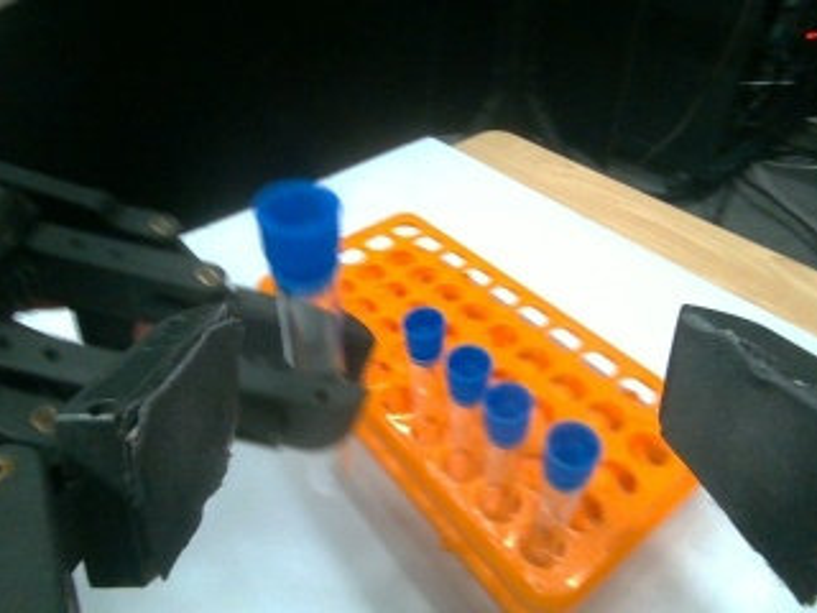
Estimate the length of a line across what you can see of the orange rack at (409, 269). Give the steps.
True span ≈ 12.5 cm
Edge pixels: (398, 485), (566, 317)
Apparent span = √((566 - 398)² + (485 - 317)²) = 238 px
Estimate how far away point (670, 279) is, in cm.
39.2
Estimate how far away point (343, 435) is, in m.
0.14
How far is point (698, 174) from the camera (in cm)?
150.5
